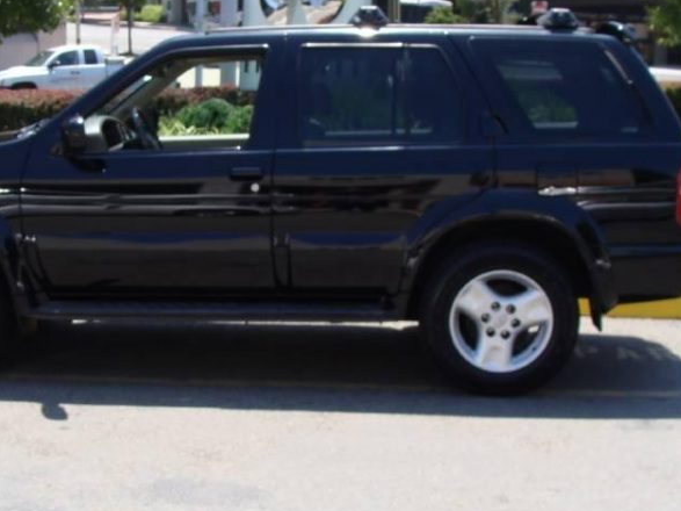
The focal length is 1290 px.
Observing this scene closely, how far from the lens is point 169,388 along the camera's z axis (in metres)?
6.76

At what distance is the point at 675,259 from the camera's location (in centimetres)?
657

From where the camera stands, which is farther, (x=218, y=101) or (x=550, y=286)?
(x=218, y=101)

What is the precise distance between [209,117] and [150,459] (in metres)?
6.63

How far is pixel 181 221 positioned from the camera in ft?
21.3

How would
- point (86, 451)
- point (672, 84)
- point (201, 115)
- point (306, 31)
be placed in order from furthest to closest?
point (672, 84)
point (201, 115)
point (306, 31)
point (86, 451)

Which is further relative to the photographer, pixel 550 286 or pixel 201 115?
pixel 201 115

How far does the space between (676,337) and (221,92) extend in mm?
8143

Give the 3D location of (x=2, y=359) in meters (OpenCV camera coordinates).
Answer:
(-1.92, 0.59, 7.25)

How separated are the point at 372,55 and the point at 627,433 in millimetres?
2268

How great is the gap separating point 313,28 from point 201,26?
20.9 metres

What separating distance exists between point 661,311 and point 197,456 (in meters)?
3.97

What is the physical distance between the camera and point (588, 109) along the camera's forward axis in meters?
6.66

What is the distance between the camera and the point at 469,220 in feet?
21.2

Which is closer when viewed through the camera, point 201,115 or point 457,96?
point 457,96

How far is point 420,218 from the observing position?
6.49 meters

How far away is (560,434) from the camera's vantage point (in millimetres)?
6126

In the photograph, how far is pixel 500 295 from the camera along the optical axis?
6578 millimetres

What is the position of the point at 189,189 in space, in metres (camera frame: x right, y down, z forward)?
(-0.76, -0.33, 6.49)

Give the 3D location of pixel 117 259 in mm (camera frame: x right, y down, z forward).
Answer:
(-1142, 21, 6554)

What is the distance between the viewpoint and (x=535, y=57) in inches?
265

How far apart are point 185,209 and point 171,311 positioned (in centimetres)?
54

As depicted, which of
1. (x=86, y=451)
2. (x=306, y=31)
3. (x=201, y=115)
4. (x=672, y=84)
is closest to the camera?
(x=86, y=451)
